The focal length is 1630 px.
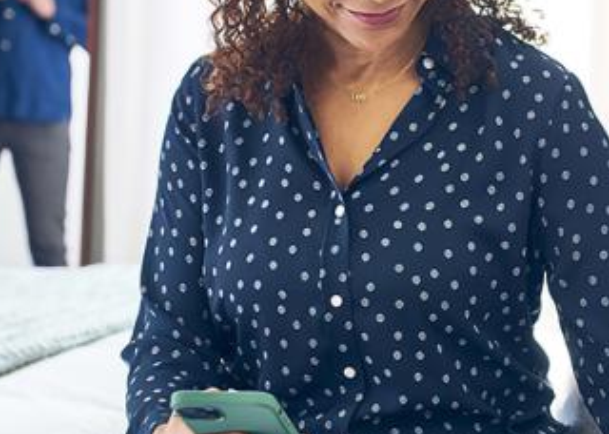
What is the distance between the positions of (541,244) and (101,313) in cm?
134

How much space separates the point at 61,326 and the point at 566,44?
85.8 inches

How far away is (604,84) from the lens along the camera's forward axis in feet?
13.9

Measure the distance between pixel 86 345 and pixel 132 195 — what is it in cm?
228

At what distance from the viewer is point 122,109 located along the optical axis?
467cm

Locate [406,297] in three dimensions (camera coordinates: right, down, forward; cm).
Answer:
(9, 7, 147)

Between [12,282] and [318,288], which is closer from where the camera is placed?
[318,288]

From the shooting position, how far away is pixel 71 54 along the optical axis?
4496 mm

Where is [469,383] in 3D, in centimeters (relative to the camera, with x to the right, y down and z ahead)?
(15, 15, 148)

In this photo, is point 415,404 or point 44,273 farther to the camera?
point 44,273

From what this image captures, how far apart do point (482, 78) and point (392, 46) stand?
4.7 inches

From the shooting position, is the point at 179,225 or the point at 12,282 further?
the point at 12,282

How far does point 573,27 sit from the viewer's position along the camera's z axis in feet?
14.1

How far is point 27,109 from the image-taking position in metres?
4.38

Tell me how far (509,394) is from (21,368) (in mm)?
956

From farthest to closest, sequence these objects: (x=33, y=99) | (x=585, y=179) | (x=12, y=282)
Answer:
(x=33, y=99) > (x=12, y=282) > (x=585, y=179)

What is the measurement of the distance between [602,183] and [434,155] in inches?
6.3

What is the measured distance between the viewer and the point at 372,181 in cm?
152

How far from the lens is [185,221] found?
162 centimetres

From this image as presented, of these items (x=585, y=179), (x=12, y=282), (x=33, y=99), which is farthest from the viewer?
(x=33, y=99)

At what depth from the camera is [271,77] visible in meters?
1.60

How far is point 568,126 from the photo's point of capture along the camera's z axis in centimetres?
147

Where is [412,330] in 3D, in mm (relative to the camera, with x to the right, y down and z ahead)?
(98, 103, 1473)
